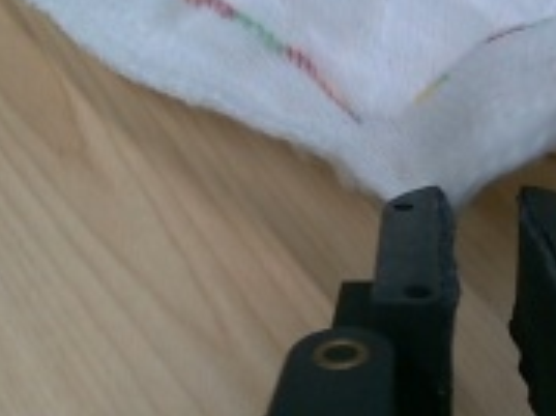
The camera is separated from pixel 268,290 by 14 centimeters.
Measured in 3D, the distance from pixel 203,215 to pixel 529,364 is 8 centimeters.
Seen from the camera, pixel 529,364 lies at a depth of 9 centimeters.
